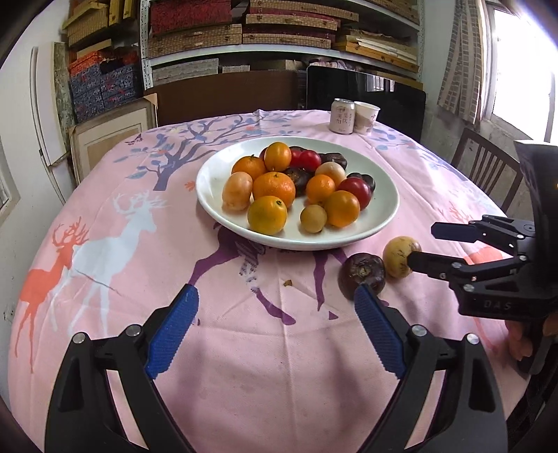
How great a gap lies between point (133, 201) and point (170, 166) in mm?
117

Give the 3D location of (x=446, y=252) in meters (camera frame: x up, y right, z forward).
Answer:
(-0.028, 0.210, 0.202)

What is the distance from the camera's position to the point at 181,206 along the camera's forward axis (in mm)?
255

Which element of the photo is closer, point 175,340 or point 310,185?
point 175,340

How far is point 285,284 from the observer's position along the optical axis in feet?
0.591

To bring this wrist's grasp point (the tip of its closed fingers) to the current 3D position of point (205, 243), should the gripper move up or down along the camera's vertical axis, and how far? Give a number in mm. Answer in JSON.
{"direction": "up", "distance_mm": 21}

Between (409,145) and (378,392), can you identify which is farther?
(409,145)

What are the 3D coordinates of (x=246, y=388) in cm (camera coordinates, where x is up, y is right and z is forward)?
(-10.7, -2.0, 11.4)

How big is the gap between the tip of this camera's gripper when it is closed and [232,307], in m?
0.055

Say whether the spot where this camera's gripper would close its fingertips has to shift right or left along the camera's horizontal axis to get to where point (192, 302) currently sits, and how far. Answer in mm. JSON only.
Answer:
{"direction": "left", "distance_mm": 45}

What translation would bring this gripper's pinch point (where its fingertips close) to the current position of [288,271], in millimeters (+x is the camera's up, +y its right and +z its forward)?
(-3, 12, 59)

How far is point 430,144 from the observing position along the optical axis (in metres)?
1.269

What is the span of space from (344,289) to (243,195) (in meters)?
0.134

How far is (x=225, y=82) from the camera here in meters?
0.963

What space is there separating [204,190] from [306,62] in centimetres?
135.9

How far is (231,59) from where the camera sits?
97.1cm

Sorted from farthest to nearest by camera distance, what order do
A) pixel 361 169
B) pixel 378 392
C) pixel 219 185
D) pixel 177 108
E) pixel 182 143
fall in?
1. pixel 177 108
2. pixel 182 143
3. pixel 361 169
4. pixel 219 185
5. pixel 378 392

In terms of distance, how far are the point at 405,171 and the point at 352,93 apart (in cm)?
100.6

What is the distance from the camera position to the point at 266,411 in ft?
0.335

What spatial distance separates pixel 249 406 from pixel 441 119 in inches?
72.64

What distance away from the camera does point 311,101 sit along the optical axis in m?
1.053

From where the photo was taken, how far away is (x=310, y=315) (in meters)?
0.158

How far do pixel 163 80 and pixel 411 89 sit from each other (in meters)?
1.604

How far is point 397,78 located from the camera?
103.6 centimetres

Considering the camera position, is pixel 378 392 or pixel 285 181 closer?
pixel 378 392

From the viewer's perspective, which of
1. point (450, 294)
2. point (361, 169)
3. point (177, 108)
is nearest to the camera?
point (450, 294)

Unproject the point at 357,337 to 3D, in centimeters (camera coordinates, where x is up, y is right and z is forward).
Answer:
(-8.3, 6.3, 14.1)
